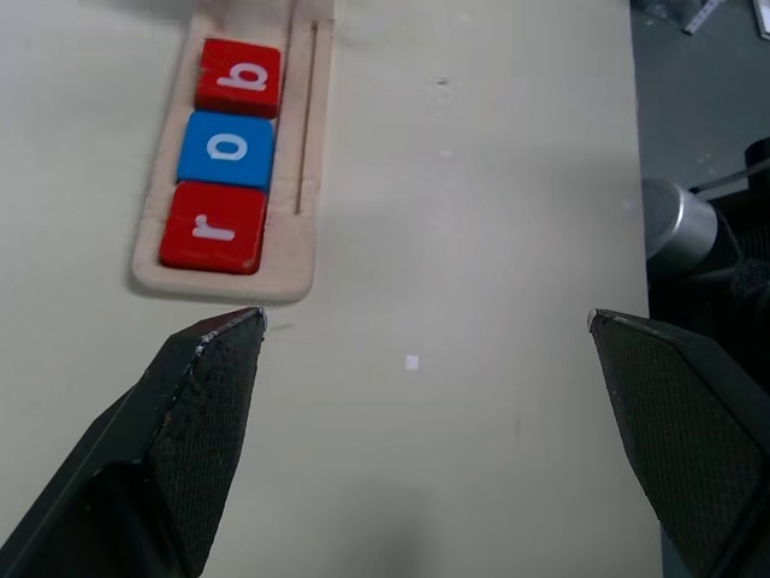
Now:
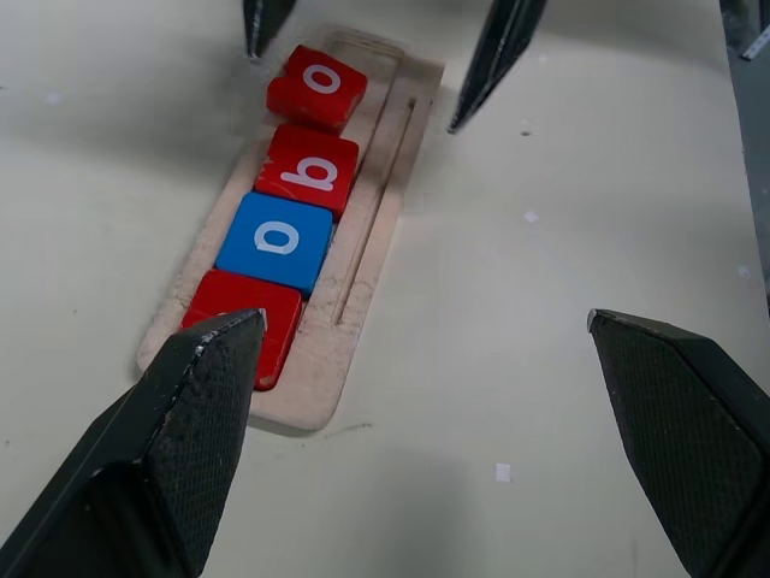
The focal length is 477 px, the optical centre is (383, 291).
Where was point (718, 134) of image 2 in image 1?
[618, 89]
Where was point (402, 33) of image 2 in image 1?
out of view
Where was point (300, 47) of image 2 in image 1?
out of view
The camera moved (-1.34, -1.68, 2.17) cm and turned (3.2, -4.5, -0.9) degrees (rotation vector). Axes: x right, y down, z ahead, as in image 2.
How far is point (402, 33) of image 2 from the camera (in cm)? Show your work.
Match in image 1: out of view, so can't triangulate
Estimated depth ≈ 21.5 cm
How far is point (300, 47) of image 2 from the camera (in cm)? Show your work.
Match in image 1: out of view, so can't triangulate
Estimated depth ≈ 18.7 cm
